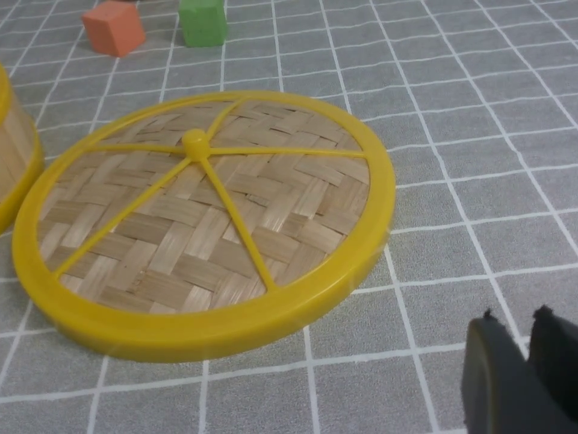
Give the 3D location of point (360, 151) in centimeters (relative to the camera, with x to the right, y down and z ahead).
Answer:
(4.3, -3.9, 32.9)

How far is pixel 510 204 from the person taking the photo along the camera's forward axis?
1.025ft

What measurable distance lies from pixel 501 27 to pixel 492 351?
444 millimetres

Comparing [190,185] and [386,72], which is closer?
[190,185]

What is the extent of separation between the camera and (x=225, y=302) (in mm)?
259

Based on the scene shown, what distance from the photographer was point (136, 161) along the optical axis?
32.8 centimetres

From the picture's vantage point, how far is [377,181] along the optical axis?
310 mm

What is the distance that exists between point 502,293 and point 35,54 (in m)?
0.474

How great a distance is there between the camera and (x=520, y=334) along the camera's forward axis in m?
0.251

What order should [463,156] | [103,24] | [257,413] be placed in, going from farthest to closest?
[103,24] → [463,156] → [257,413]

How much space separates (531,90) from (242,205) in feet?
0.794

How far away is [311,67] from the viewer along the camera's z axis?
17.93 inches

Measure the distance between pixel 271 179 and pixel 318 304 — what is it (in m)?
0.078

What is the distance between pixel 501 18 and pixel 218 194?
0.334 meters

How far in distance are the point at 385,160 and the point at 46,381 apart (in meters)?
0.216

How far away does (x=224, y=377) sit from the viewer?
251mm

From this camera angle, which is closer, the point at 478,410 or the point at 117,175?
the point at 478,410

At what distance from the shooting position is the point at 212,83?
0.455 metres

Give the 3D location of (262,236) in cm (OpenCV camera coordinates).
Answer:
(-1.4, 1.0, 27.8)

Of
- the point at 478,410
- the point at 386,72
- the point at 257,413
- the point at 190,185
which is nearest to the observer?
the point at 478,410

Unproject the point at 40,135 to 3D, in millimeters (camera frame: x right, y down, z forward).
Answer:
(-189, -62, 423)

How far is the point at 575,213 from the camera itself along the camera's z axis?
0.302m

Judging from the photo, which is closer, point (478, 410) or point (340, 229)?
point (478, 410)
